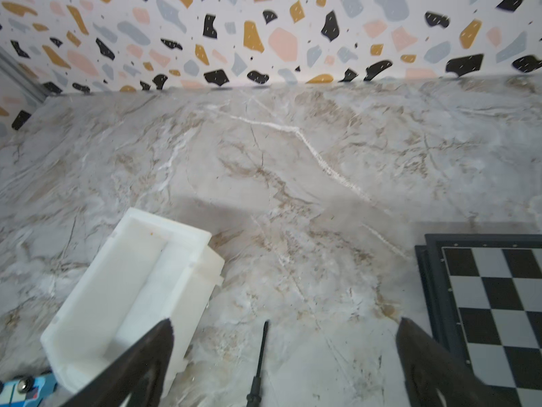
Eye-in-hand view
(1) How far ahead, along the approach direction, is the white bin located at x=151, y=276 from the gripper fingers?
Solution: Looks like 6.9 in.
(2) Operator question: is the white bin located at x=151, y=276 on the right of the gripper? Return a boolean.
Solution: False
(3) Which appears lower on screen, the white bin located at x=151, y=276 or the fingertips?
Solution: The fingertips are lower in the picture.
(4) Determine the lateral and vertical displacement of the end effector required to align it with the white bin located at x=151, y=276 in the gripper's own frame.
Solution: Move 7.4 in to the left and 5.4 in down.
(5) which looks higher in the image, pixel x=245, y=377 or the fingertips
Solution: In the image, the fingertips appear higher than pixel x=245, y=377.
